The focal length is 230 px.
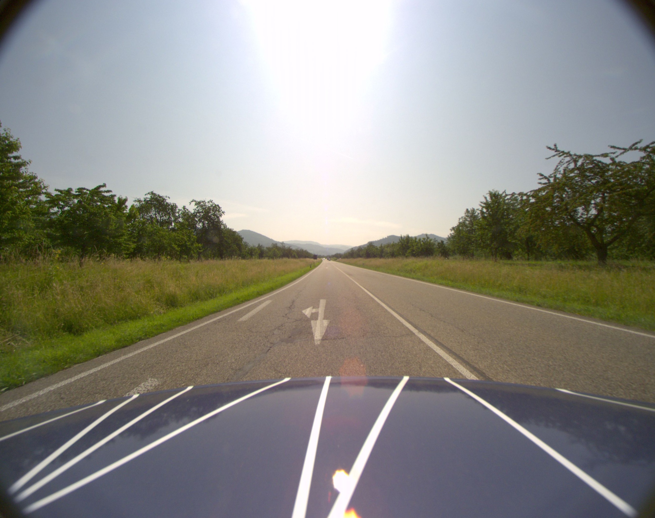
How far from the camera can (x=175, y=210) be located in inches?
1443

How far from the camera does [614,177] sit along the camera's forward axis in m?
16.6

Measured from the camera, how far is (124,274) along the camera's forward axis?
8132mm

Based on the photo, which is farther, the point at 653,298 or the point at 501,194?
the point at 501,194

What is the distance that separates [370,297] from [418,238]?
46011 millimetres

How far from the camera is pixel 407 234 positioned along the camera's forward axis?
6277 centimetres

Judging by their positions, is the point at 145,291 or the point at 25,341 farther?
the point at 145,291

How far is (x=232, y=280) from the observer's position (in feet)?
43.6

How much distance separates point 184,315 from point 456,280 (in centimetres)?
1530

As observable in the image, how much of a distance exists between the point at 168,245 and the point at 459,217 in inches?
2085

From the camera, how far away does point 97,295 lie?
6.31 metres

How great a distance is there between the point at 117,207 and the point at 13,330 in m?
13.0

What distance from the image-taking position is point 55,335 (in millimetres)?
5050

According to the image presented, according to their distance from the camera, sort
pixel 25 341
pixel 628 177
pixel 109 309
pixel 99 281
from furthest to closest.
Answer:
pixel 628 177 > pixel 99 281 > pixel 109 309 > pixel 25 341

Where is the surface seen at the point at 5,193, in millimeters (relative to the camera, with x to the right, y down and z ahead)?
(-13094, -2759, 9309)

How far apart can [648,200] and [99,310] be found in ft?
96.9

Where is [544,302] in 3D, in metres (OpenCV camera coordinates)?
(8.38, 1.59, 8.92)

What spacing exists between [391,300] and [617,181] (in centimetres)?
1924

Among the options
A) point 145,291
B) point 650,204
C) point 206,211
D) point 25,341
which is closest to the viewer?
point 25,341

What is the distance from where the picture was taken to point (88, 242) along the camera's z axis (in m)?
14.0

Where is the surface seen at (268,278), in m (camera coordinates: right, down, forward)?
(-4.92, 1.40, 18.72)

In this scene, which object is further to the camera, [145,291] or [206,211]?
[206,211]

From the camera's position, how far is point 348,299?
9563 millimetres
